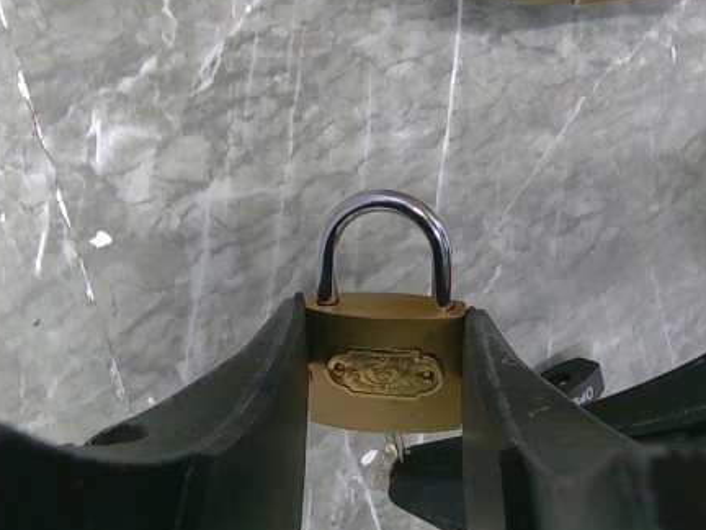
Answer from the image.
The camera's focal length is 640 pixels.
The camera depth at the silver shackle near (363, 203) is 13.8 cm.
A string stretched from the silver shackle near (363, 203) to the brass padlock near (384, 350) would measure 3.3 cm.
The estimate for the length of the brass padlock near (384, 350) is 5.7 cm.
